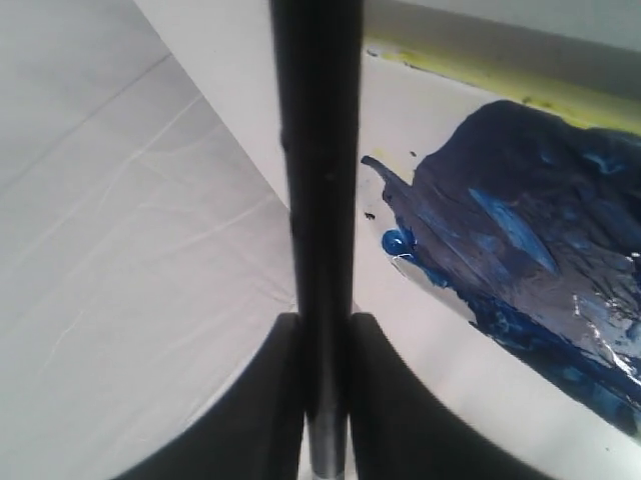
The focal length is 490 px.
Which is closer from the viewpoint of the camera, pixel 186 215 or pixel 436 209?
pixel 436 209

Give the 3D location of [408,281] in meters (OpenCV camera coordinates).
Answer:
(0.067, 0.049, 0.378)

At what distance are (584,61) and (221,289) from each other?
56.2 cm

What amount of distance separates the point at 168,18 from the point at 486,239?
286mm

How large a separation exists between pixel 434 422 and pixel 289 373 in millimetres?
28

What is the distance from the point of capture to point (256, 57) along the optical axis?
0.278 meters

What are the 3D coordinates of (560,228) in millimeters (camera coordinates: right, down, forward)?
(79, 4, 164)

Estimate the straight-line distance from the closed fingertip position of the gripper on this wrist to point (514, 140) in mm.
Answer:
84

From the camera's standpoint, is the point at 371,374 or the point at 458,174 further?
the point at 458,174

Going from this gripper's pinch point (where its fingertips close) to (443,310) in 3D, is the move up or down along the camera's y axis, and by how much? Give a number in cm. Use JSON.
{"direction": "down", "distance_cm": 3.6}

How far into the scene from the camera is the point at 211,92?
43.3 centimetres

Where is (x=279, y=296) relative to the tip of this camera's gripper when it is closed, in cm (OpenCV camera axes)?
(-5.8, 7.9, 57.4)

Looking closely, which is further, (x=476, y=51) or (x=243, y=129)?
(x=243, y=129)

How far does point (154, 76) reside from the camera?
47.5 centimetres

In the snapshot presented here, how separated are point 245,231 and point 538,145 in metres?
0.497

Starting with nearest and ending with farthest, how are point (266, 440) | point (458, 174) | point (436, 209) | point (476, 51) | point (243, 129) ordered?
point (266, 440) → point (476, 51) → point (458, 174) → point (436, 209) → point (243, 129)

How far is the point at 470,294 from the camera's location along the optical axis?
0.924ft

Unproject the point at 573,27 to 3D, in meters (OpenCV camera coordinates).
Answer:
(0.056, -0.042, 0.110)

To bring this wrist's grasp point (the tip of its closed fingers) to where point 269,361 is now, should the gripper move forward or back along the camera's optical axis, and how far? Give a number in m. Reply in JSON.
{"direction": "back", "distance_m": 0.028}

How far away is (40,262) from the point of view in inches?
19.10

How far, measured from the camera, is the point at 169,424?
0.672m

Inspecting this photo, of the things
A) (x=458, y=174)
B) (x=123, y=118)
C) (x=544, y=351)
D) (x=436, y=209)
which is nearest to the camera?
(x=458, y=174)

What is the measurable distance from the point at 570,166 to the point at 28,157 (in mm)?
451

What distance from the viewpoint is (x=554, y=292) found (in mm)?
201

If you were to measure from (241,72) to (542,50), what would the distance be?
0.232 meters

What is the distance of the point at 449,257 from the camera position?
0.266 m

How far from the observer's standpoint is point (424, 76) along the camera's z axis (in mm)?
151
